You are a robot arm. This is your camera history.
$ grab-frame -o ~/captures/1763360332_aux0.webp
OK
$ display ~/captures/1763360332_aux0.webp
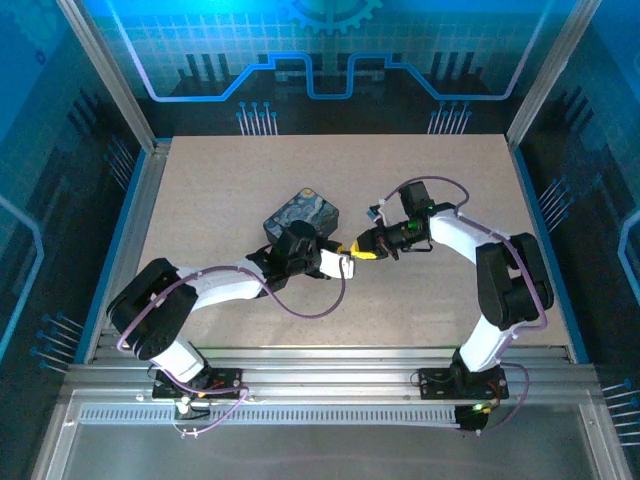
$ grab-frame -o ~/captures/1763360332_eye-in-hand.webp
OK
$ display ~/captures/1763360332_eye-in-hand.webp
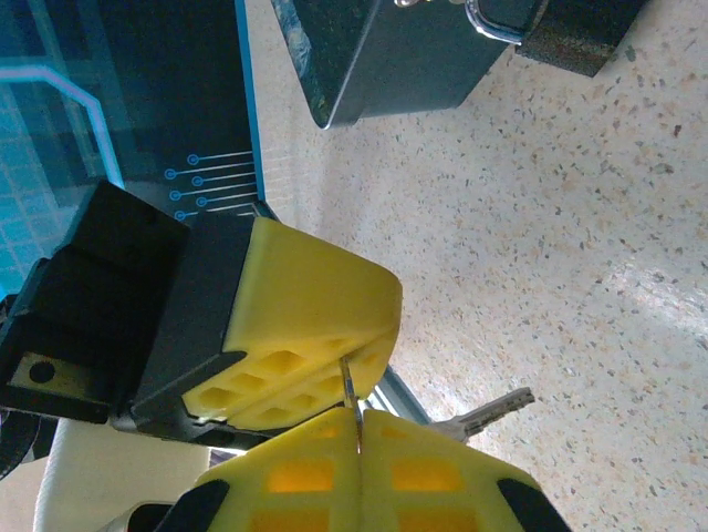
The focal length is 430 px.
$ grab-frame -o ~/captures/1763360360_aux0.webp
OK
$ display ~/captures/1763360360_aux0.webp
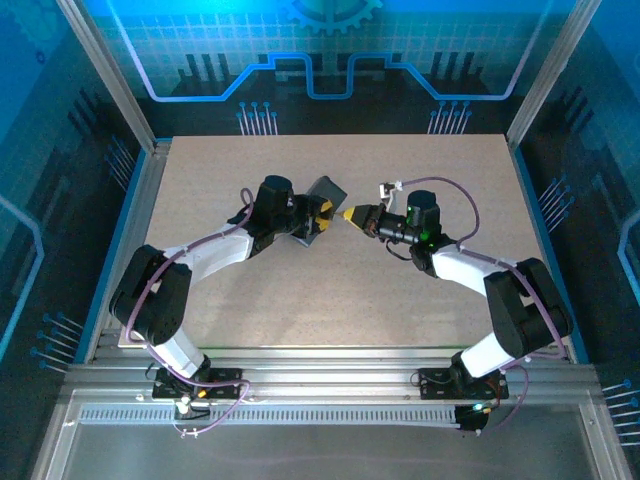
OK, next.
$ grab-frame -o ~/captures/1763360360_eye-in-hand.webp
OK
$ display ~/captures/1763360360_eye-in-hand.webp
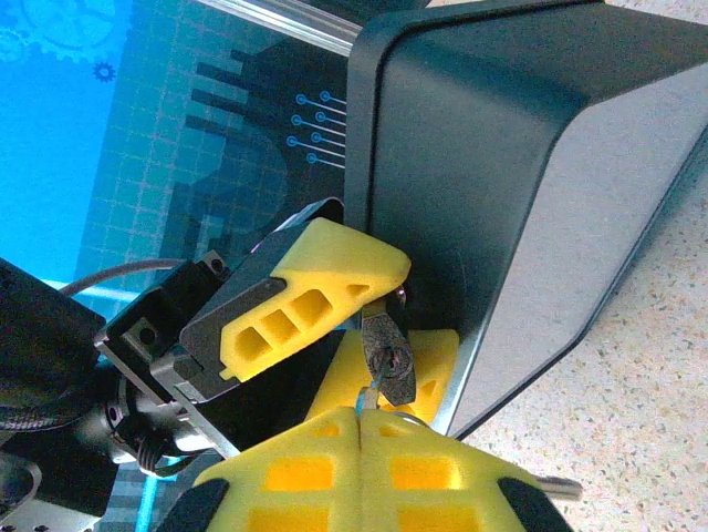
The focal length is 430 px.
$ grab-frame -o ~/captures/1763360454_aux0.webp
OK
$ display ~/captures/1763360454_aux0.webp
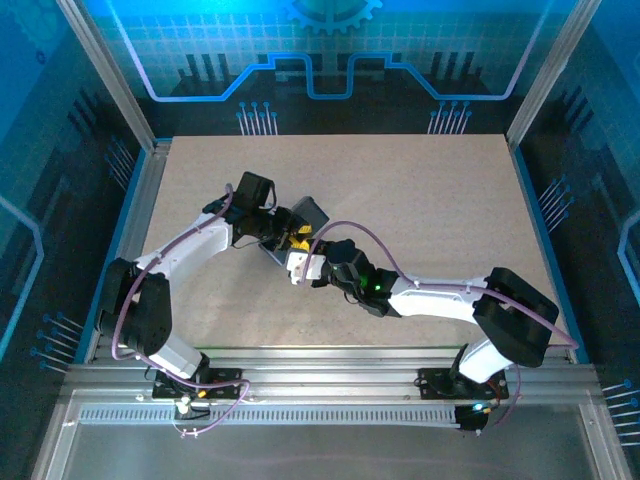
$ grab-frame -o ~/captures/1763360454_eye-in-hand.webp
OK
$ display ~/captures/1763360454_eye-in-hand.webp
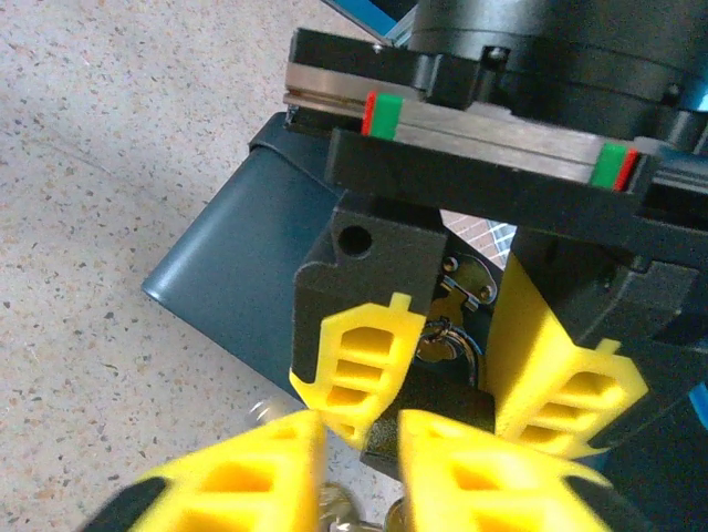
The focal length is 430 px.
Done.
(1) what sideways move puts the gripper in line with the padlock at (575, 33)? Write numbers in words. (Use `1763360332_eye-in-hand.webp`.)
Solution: right by three inches
